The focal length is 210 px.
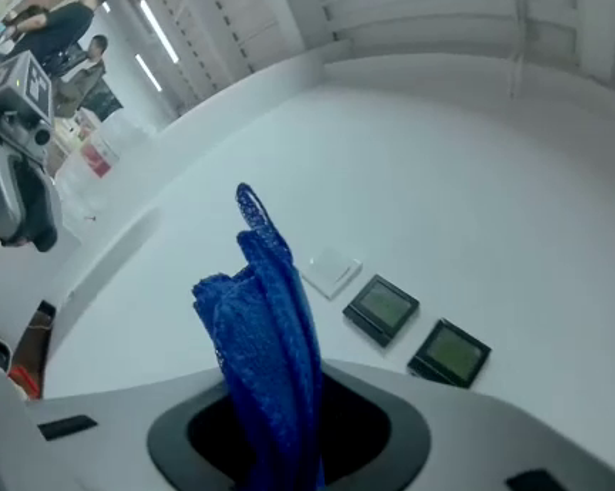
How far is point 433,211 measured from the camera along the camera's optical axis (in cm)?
42.3

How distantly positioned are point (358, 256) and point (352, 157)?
0.412m

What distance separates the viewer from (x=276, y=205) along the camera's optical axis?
65.9 centimetres

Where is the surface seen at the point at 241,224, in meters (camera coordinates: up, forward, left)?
(0.068, 0.653, 0.207)

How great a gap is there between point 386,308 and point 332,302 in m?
0.099

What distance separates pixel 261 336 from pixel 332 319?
1.007 feet

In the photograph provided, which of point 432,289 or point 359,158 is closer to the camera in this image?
point 432,289

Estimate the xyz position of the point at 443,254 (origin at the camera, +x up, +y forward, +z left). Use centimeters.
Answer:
(-1.4, 35.1, -24.5)

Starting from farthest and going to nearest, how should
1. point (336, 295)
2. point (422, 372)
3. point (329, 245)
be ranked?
point (329, 245) > point (336, 295) > point (422, 372)

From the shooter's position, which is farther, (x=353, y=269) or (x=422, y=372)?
(x=353, y=269)

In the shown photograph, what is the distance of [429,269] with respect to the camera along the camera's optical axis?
344mm

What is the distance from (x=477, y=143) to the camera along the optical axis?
1.650 ft

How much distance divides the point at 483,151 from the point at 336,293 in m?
0.562

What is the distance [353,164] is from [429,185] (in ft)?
0.837

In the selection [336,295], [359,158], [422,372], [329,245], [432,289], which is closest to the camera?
[422,372]

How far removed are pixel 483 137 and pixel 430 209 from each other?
370 millimetres

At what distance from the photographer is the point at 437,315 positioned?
289mm

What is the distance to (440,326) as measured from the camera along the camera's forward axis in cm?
27.5

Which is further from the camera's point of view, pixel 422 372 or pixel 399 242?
pixel 399 242

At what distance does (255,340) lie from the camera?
0.231 ft

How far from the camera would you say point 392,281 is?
14.13 inches

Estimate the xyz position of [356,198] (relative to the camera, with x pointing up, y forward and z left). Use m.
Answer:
(0.121, 0.541, -0.126)

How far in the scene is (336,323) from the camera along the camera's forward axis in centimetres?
34.9
